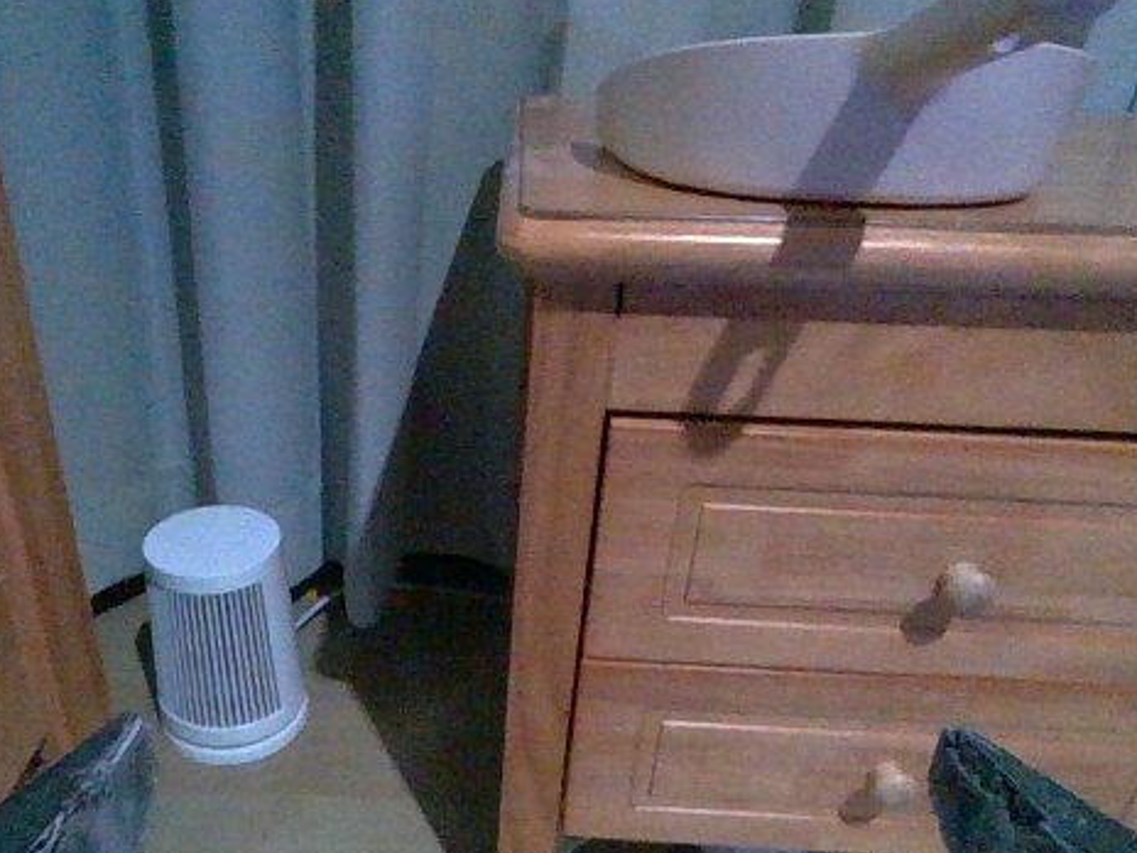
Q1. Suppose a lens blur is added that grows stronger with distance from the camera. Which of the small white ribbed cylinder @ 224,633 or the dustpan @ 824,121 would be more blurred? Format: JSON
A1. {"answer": "the small white ribbed cylinder"}

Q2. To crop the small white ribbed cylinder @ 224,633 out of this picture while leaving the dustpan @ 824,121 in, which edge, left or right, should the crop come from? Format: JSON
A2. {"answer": "left"}

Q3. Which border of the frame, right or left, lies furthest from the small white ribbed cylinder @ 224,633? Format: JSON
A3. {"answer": "right"}

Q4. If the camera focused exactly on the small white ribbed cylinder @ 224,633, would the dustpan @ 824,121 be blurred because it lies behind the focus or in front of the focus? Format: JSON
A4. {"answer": "in front of the focus"}

